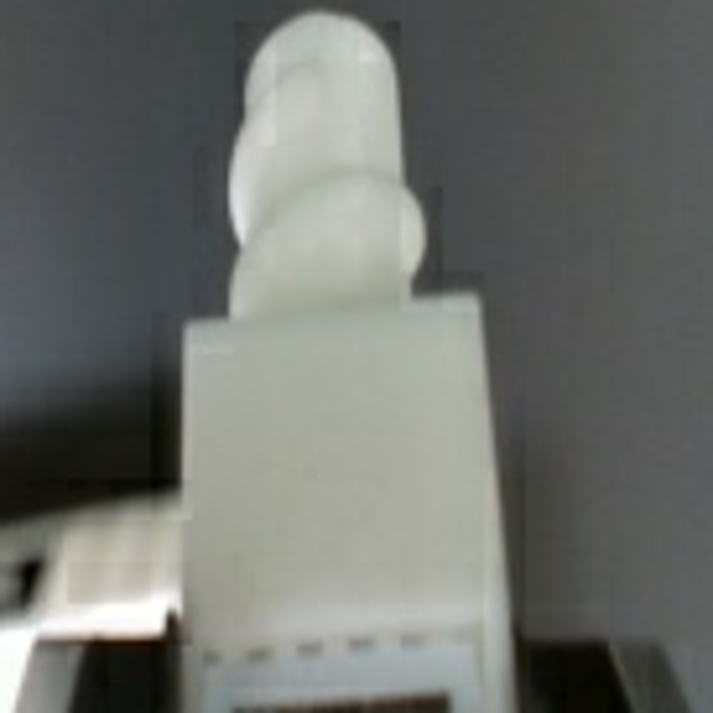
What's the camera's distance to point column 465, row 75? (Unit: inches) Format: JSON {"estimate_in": 6.8}
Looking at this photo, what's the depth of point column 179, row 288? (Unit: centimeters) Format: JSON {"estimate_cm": 17.3}
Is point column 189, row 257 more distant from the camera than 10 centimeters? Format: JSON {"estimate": true}
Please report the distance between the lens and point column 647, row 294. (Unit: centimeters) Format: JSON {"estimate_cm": 18.4}
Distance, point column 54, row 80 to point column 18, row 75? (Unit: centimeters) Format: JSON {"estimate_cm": 0.7}
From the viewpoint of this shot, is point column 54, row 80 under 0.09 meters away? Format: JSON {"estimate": false}
